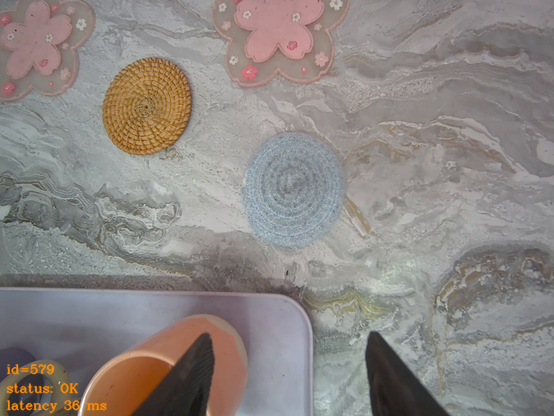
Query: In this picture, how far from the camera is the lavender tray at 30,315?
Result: 27.7cm
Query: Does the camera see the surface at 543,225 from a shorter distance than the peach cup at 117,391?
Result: no
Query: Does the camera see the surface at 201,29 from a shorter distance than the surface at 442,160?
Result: no
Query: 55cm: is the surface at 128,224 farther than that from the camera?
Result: no
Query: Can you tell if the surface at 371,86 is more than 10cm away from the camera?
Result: yes
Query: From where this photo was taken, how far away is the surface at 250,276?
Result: 25.0cm
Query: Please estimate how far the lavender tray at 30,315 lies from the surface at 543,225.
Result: 52.4cm
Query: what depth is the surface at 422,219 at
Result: 23.1cm
